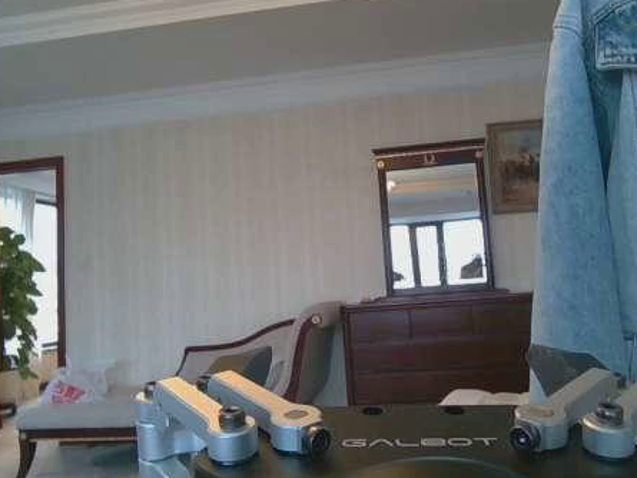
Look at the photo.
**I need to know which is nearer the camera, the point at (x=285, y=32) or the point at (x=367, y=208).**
the point at (x=285, y=32)

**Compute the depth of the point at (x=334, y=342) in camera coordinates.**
roughly 353cm

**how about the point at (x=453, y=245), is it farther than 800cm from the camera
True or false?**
false

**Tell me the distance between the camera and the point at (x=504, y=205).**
roughly 353cm

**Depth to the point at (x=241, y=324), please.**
roughly 386cm

